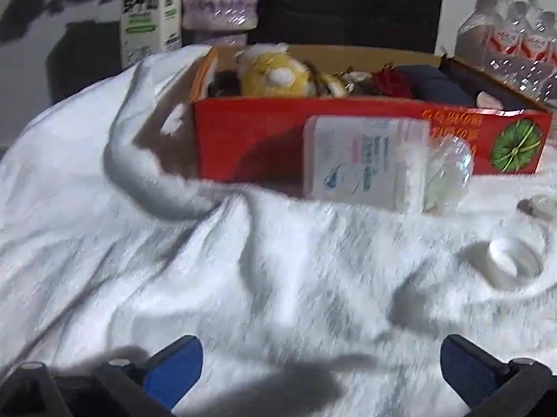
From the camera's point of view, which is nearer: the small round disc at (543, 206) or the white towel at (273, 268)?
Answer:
The closer one is the white towel.
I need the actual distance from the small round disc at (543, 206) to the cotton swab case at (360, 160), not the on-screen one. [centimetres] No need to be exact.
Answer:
roughly 18cm
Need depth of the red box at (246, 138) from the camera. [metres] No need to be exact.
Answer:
Somewhere near 0.29m.
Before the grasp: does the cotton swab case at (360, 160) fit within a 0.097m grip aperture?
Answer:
Yes
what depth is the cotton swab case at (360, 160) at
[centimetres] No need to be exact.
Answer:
The depth is 25cm.
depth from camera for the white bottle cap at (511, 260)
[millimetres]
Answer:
It's about 251mm away.
